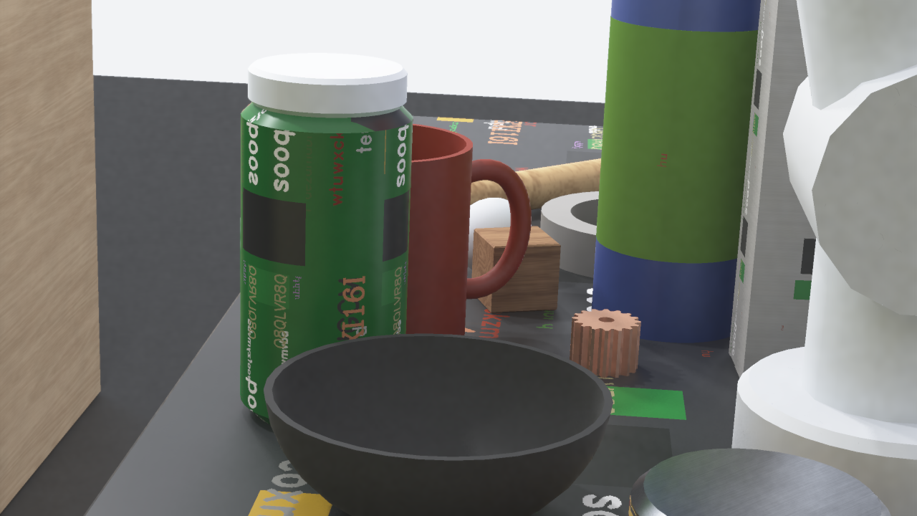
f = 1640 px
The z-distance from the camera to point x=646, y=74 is 75.9 cm.
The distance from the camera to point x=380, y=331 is 65.4 cm.
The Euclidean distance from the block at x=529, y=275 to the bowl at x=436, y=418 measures 19.0 cm.
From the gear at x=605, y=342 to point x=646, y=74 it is 12.7 cm.
